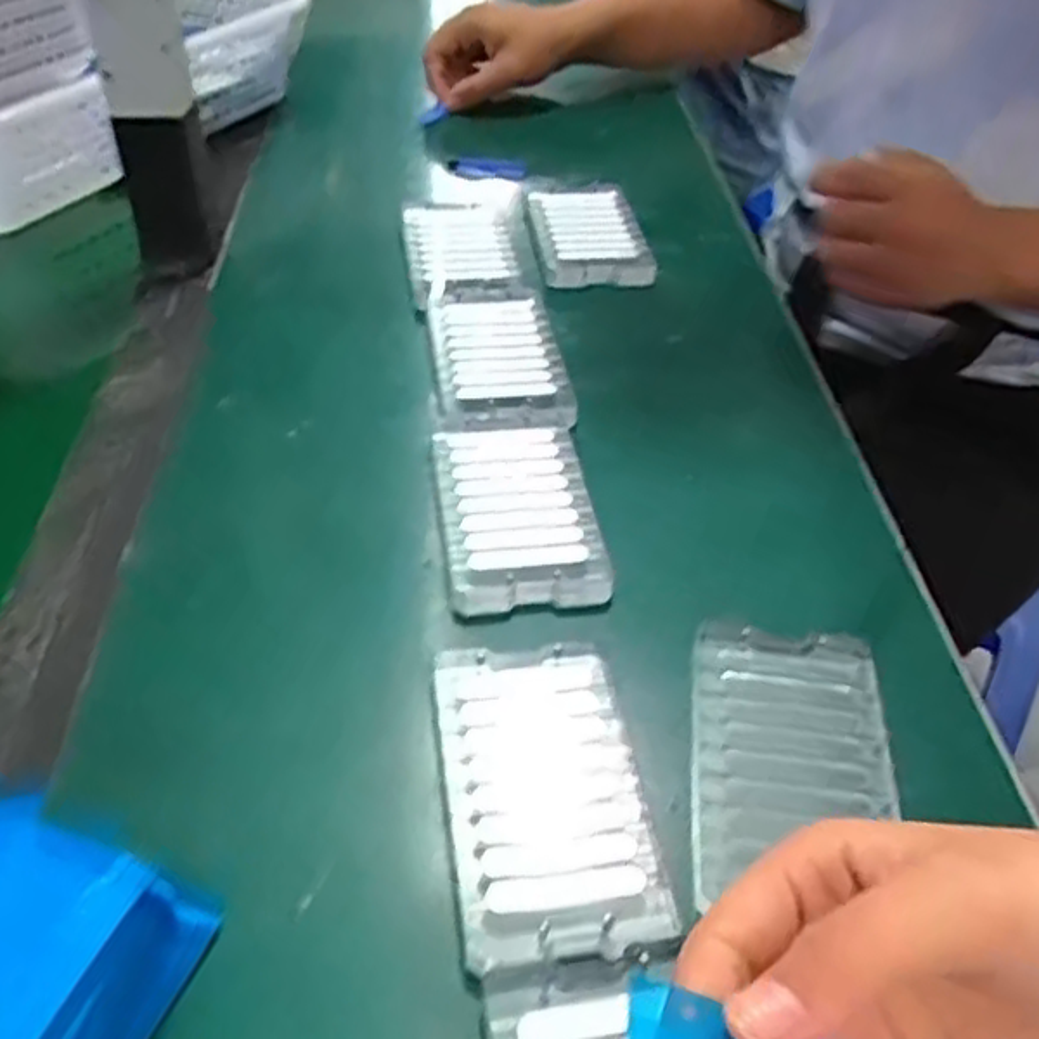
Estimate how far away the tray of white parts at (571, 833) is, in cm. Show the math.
Edges: (537, 652), (573, 959)
Actual span ≈ 10.8 cm
Apparent span = √((573 − 537)² + (959 − 652)²) = 309 px
Focal length ≈ 1020 px
Depth = focal length × actual span / apparent span = 1020 × 10.8 / 309 = 35.7 cm
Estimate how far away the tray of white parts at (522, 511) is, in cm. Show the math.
Edges: (507, 428), (507, 615)
Actual span ≈ 8.6 cm
Apparent span = 615 − 428 = 187 px
Depth = focal length × actual span / apparent span = 1020 × 8.6 / 187 = 46.9 cm
